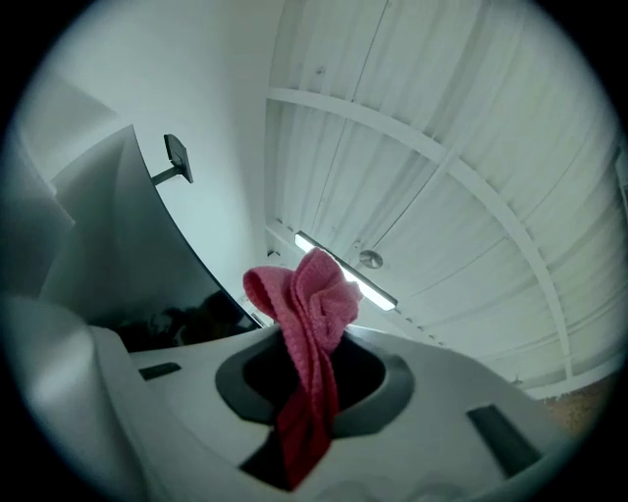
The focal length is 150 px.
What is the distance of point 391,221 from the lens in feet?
4.000

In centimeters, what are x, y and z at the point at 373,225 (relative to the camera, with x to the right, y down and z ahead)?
(54.7, -22.3, 135.6)

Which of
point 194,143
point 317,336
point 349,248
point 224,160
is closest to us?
point 317,336

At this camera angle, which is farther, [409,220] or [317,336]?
[409,220]

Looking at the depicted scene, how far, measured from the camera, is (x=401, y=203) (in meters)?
1.072

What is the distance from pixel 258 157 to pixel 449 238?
6.411 ft

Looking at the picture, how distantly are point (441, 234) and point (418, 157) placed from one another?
630mm

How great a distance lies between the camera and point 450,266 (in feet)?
3.451

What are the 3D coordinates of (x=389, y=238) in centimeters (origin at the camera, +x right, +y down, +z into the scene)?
(69.5, -9.1, 132.9)

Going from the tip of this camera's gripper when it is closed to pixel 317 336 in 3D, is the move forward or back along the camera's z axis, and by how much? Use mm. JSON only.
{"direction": "back", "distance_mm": 26}

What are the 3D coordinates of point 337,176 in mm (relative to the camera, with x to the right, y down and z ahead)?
(194, -664, 1292)

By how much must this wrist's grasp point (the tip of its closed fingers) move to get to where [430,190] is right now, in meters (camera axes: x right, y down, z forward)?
(0.830, -0.469, 0.768)

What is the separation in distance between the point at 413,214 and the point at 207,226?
1.979 m

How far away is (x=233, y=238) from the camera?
6.030 feet

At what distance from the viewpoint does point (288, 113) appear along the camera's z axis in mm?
1124

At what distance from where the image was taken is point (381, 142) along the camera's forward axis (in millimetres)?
900

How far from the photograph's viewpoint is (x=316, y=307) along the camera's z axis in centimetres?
8.9

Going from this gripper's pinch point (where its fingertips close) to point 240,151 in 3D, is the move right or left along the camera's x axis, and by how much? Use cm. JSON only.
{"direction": "left", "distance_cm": 70.0}

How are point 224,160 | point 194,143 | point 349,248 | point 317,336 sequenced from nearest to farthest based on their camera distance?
point 317,336, point 194,143, point 224,160, point 349,248

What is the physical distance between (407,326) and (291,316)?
2.426 metres

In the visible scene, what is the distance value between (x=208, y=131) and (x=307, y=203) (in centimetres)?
121.0

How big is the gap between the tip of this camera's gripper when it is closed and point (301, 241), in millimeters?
1389

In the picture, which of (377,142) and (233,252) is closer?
(377,142)

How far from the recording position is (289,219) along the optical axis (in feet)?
6.861

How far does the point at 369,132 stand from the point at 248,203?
1.494 meters

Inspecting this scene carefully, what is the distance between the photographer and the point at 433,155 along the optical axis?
687 mm
